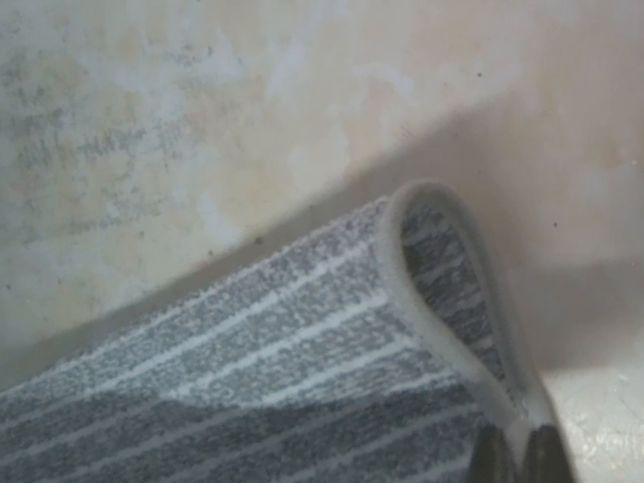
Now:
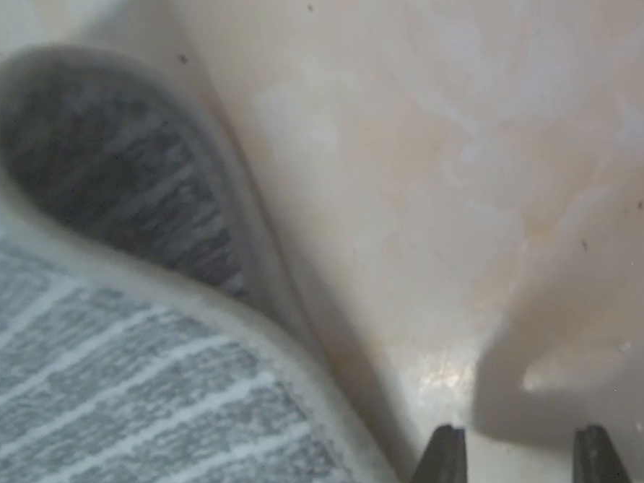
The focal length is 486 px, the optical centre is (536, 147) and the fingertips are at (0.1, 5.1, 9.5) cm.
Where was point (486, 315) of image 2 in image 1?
out of view
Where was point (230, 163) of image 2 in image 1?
[504, 302]
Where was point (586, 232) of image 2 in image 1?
out of view
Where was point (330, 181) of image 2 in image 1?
[550, 338]
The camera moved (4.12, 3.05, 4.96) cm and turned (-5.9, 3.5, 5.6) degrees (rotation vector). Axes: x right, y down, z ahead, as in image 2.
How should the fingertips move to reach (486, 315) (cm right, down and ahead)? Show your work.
Same point in image 1: out of view, so can't triangulate
Depth ~ 9.4 cm
Right of the camera ~ -1.0 cm
Down from the camera ~ 3.0 cm
Offset = (right, down, depth) - fingertips = (-1.0, 3.0, 9.4) - (0.1, 5.1, 9.5) = (-1.1, -2.1, -0.1) cm
Is that point where the fingertips would close? no
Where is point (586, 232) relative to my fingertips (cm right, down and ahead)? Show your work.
Same point in image 1: out of view, so can't triangulate
Depth ~ 8.6 cm
Right of the camera = (x - centre x) * depth / focal length = (586 - 536) * 8.6 / 486 = 0.9 cm
Down from the camera = (y - centre y) * depth / focal length = (232 - 147) * 8.6 / 486 = 1.5 cm
Offset = (right, down, depth) - fingertips = (0.9, 1.5, 8.6) - (0.1, 5.1, 9.5) = (0.8, -3.6, -0.9) cm
Is that point where the fingertips would close? no
